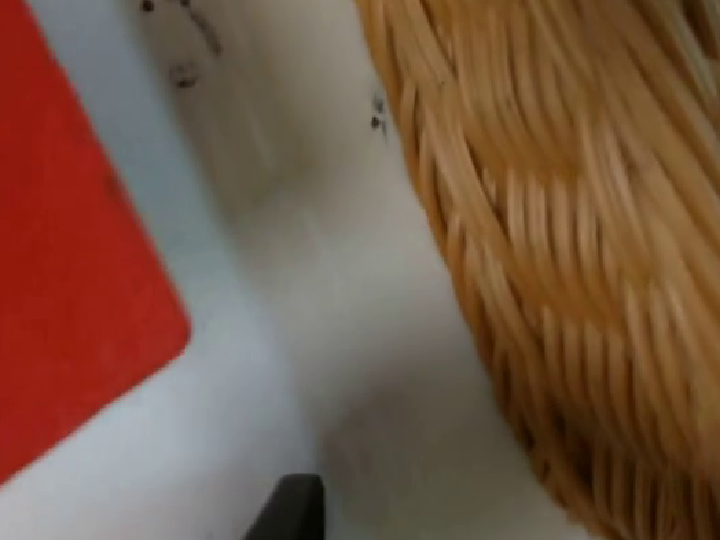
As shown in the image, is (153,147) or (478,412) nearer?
(153,147)

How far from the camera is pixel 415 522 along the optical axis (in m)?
0.16

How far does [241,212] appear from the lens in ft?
0.45

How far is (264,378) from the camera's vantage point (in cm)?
13.9

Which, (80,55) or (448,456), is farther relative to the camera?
(448,456)

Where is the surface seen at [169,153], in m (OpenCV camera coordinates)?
(-0.029, -0.018, 0.131)

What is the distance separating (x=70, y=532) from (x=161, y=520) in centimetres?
1.3

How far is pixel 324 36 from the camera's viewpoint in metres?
0.15

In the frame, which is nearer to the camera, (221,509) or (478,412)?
(221,509)

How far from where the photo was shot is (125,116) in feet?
0.42

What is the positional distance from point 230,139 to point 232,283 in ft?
0.08

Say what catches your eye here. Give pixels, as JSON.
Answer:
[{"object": "red cube", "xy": [18, 220]}]

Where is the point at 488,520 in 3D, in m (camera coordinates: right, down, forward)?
(0.026, 0.050, 0.168)

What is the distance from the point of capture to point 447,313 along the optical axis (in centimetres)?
16.5

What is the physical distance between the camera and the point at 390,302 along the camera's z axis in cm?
15.7

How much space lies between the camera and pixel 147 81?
0.425ft

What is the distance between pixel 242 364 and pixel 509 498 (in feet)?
0.23

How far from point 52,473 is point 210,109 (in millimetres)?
60
